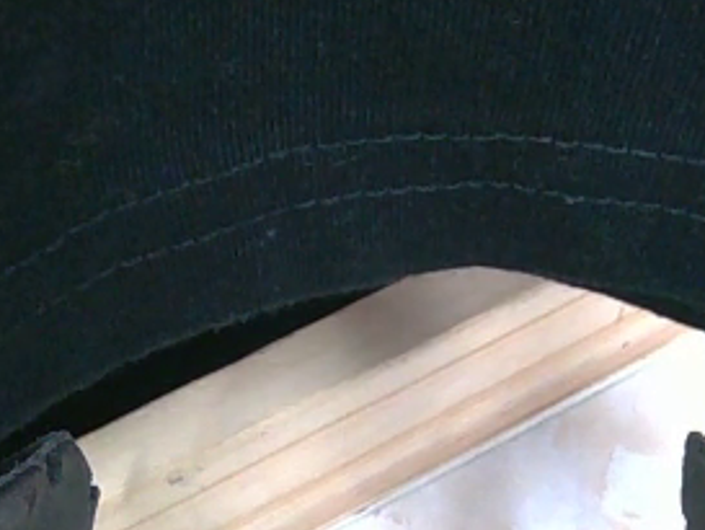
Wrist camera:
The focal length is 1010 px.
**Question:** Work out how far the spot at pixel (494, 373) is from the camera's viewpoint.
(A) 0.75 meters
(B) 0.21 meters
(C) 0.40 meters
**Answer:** (B) 0.21 meters

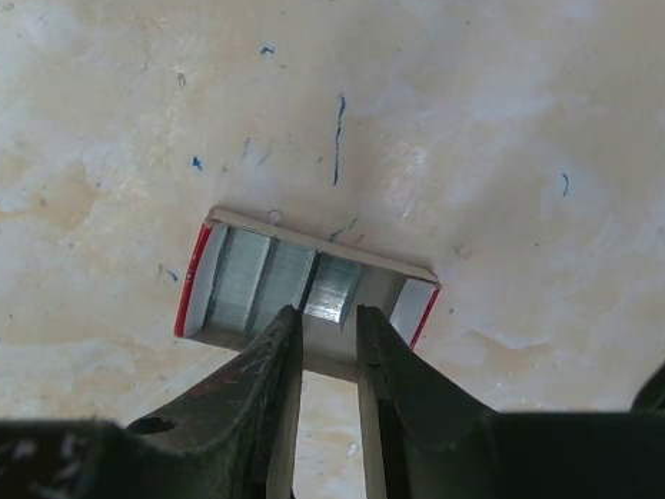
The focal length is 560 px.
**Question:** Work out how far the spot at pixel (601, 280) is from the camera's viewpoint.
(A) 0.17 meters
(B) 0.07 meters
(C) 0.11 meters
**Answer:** (A) 0.17 meters

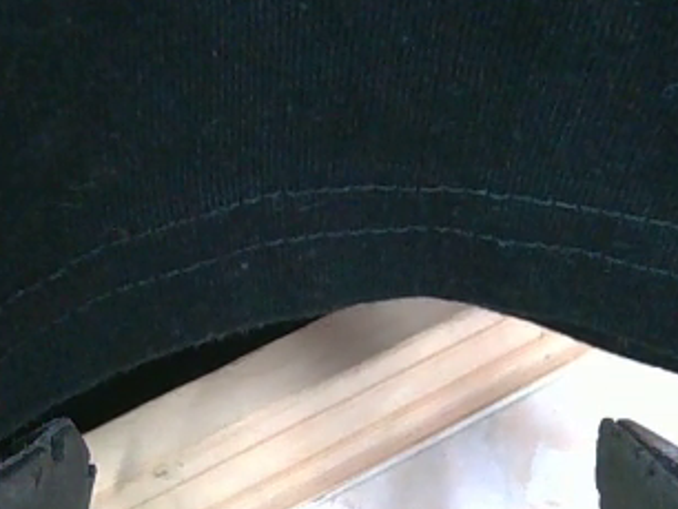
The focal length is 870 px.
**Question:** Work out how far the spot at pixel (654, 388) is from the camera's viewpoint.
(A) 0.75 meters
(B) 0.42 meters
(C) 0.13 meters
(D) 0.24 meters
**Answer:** (D) 0.24 meters

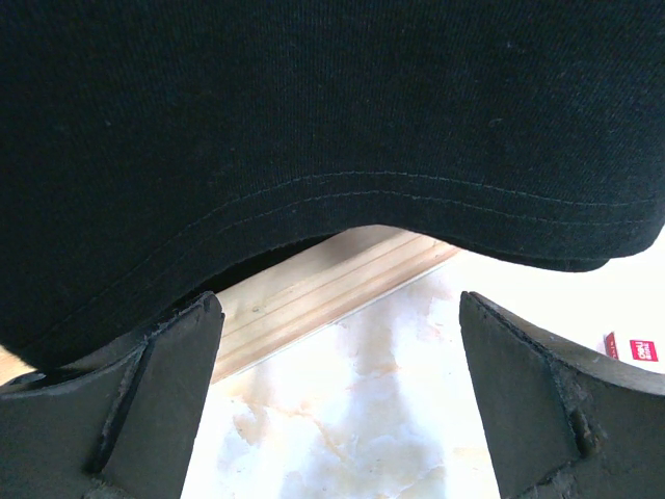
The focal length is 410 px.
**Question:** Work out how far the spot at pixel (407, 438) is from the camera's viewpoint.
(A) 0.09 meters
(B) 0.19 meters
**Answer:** (B) 0.19 meters

